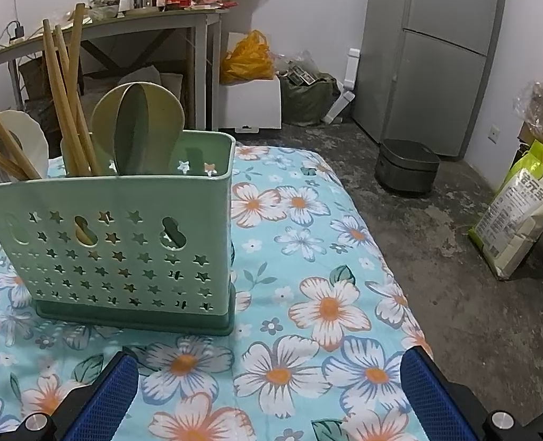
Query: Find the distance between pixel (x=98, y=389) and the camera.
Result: 2.8 in
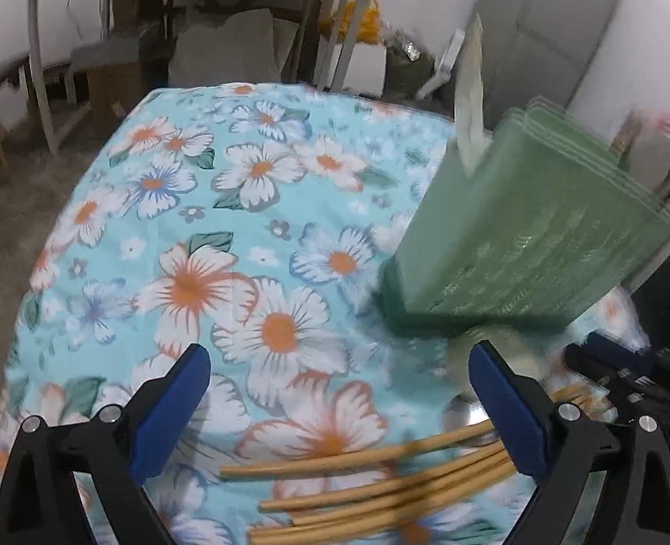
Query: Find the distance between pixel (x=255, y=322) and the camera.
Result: 6.0 in
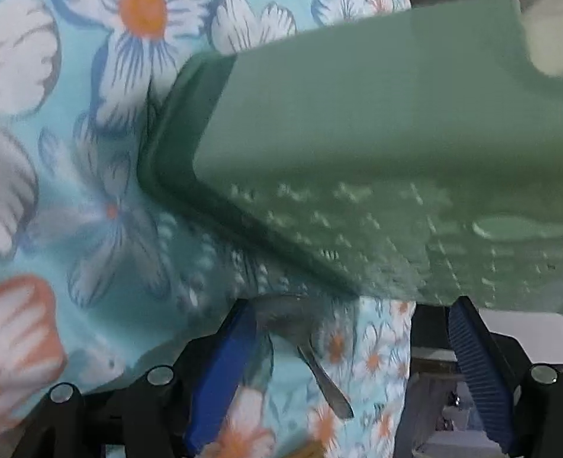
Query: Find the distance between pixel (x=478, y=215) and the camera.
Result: 3.0 in
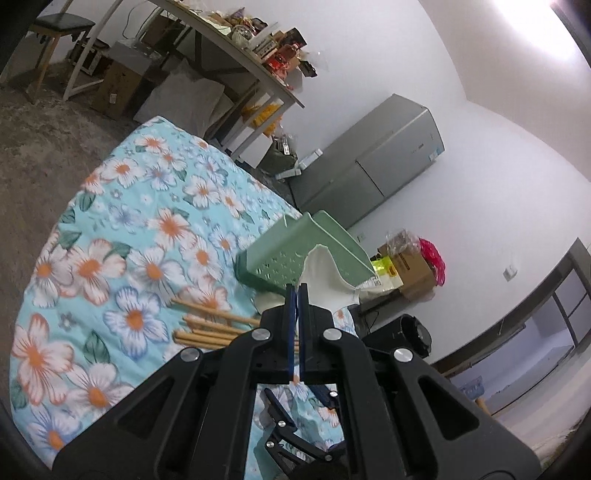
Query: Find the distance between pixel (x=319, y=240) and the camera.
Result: 11.3 in
